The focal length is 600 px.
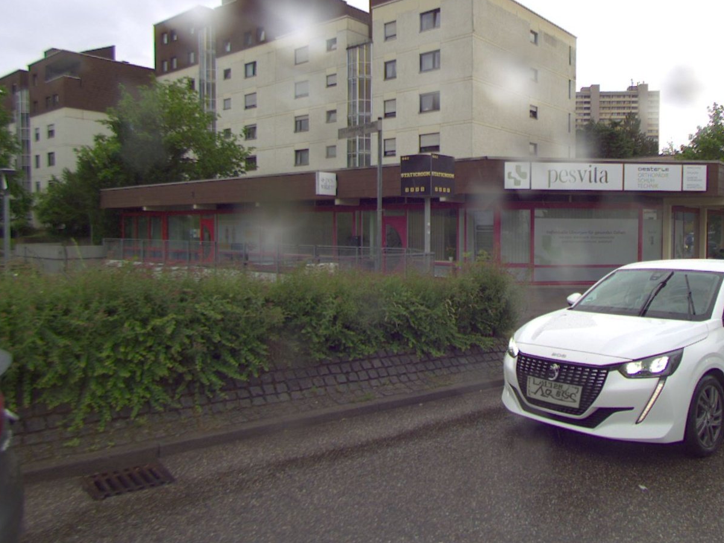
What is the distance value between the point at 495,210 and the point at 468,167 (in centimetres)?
179

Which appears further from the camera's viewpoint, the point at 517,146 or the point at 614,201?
the point at 517,146

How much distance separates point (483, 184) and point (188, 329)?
559 inches

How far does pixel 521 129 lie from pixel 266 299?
39.3 metres

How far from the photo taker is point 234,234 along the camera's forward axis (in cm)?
3016

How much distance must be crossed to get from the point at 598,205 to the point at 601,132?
1854 inches

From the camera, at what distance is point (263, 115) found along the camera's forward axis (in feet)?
175

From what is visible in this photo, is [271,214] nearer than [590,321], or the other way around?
[590,321]

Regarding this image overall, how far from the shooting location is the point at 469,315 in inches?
296

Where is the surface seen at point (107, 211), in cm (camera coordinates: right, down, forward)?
(-1559, -359, 3882)

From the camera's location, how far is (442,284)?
758 cm

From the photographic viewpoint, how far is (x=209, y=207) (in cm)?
3080

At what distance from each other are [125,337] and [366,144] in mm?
41991

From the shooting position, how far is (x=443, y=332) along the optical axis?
705 centimetres

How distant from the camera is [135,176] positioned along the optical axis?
39683 millimetres

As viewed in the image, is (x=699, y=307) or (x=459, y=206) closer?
(x=699, y=307)

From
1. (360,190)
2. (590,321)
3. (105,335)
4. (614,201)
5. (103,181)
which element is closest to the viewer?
(590,321)

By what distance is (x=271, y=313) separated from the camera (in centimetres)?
588

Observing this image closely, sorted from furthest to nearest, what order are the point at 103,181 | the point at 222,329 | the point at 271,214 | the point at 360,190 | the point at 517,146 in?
the point at 517,146, the point at 103,181, the point at 271,214, the point at 360,190, the point at 222,329

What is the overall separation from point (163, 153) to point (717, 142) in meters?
36.8

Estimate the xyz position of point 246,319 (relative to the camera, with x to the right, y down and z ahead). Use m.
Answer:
(-1.07, 0.43, 5.77)

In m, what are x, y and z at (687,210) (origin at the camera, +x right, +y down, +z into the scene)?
(13.15, -2.34, 22.85)

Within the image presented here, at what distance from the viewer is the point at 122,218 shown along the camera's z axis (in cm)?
3823
